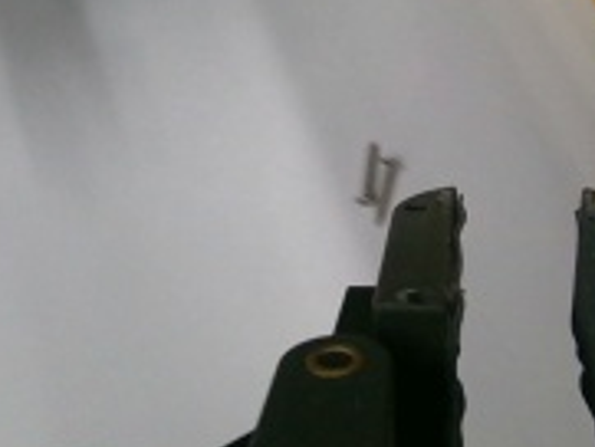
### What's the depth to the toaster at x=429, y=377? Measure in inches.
There isn't a toaster in this view.

### Where in the image do you see any screws, and how far from the camera (in inches)?
x=379, y=179, 10.3 inches

### Compute the depth of point x=290, y=330 in camera coordinates. Measure in inches.
about 10.1 inches

